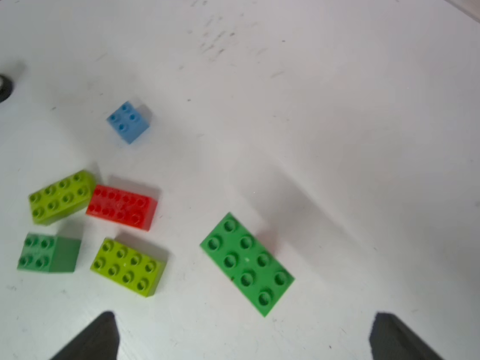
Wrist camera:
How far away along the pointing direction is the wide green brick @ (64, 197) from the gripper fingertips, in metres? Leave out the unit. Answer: 0.195
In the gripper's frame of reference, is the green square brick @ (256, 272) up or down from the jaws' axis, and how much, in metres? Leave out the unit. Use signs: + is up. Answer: -0.064
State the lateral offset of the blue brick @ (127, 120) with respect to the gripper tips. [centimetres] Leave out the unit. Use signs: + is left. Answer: +13.3
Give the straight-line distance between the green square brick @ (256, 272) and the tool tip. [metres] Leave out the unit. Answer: 0.109
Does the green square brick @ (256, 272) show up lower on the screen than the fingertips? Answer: no
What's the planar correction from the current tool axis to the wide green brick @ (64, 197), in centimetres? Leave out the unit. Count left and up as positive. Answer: [+18.9, -7.5]
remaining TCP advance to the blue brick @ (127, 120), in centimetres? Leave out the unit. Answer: 25.4
